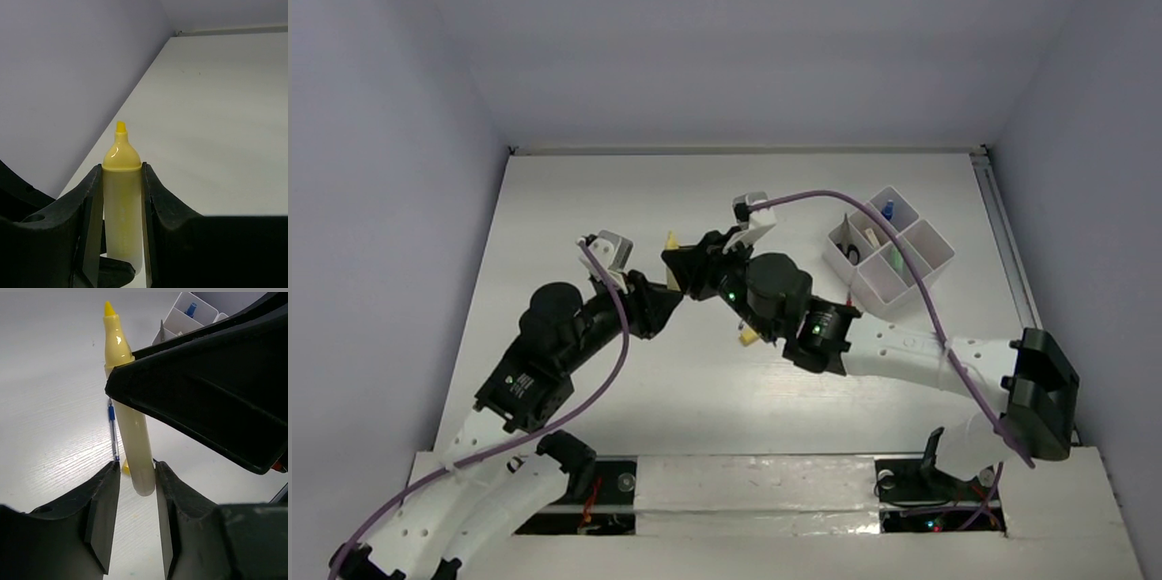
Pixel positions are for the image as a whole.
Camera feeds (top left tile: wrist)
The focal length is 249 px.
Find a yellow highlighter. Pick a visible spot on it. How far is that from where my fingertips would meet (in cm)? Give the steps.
Where the fingertips would meet: pixel (123, 171), depth ≈ 14.9 cm
Yellow highlighter: pixel (121, 207), depth ≈ 14.4 cm
Forward = object depth − fingertip depth = 14.4 − 14.9 = -0.5 cm
Right of the fingertips ≈ -0.1 cm
Down from the fingertips ≈ 2.0 cm
Straight-line distance = √(forward² + right² + down²) = √((-0.5)² + (-0.1)² + 2.0²) = 2.1 cm
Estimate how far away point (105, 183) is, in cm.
13.9
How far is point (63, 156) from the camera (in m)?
0.649
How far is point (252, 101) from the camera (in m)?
0.484
